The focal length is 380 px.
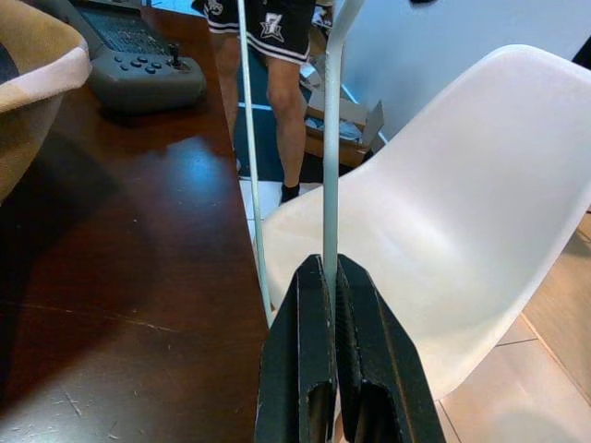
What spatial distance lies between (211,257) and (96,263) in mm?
62

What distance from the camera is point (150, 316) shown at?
7.46 inches

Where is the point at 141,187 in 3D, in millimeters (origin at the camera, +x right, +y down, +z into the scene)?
(-103, -18, 255)

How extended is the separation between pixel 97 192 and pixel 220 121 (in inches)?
5.68

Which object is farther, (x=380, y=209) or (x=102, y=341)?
(x=380, y=209)

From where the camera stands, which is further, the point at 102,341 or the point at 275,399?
the point at 102,341

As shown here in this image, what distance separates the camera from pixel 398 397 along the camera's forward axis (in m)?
0.063

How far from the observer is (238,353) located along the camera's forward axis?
0.625ft

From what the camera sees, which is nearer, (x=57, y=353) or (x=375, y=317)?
(x=375, y=317)

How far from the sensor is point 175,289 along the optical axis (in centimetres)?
20.5

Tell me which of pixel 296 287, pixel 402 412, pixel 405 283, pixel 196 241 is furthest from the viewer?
pixel 405 283

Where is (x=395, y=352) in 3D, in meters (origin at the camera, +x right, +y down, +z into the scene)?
(0.019, 0.026, 0.071)

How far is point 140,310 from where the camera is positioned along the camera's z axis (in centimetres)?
19.1

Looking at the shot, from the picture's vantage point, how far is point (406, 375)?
0.067 metres

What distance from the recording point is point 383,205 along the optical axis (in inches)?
32.89

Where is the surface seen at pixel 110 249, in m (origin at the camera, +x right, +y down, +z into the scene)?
(-0.103, 0.020, 0.211)

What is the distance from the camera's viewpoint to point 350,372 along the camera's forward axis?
0.069m

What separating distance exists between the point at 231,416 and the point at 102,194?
6.19 inches

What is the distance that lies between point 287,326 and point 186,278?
0.485 feet

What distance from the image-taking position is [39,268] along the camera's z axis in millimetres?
189

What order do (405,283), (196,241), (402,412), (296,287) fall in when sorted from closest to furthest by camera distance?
(402,412)
(296,287)
(196,241)
(405,283)

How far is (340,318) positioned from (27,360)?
147mm

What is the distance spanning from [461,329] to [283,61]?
0.878 meters
